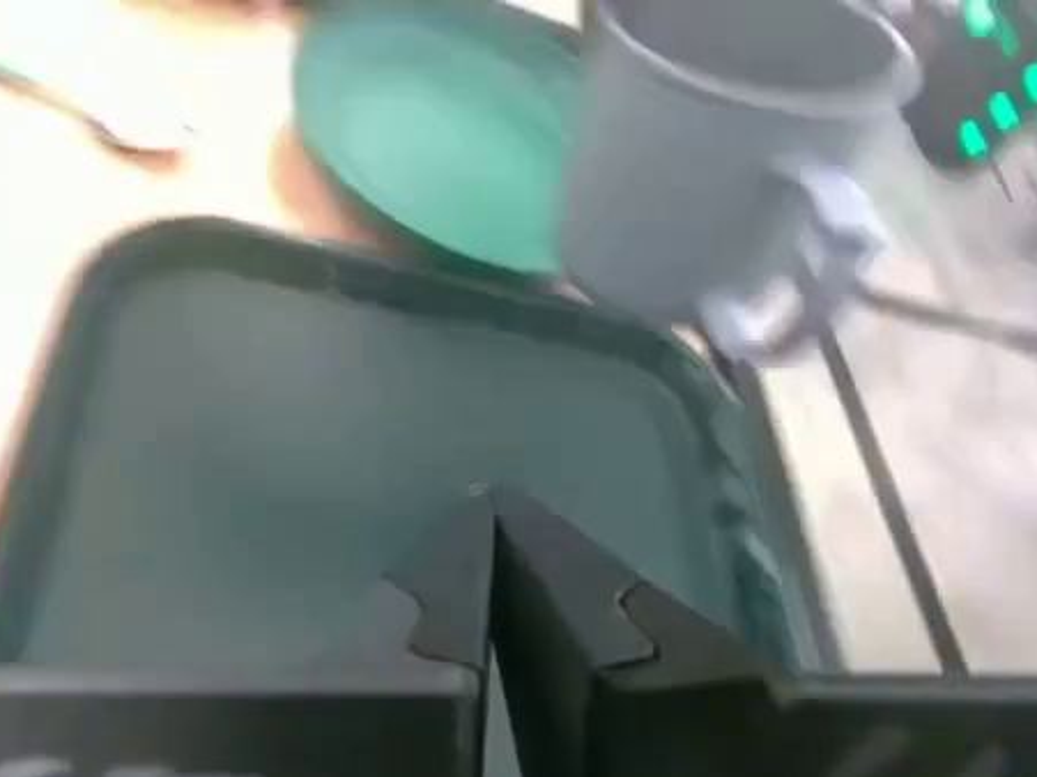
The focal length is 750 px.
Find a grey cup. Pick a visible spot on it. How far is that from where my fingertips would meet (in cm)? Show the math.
Where the fingertips would meet: pixel (488, 540), depth ≈ 10.9 cm
Grey cup: pixel (748, 150), depth ≈ 19.8 cm
Forward = object depth − fingertip depth = 19.8 − 10.9 = 8.9 cm
Right of the fingertips ≈ 7.8 cm
Down from the fingertips ≈ -8.8 cm
Total distance = √(forward² + right² + down²) = √(8.9² + 7.8² + (-8.8)²) = 14.7 cm
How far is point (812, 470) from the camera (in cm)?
175.6
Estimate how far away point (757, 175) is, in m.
0.20
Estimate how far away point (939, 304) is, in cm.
231.0
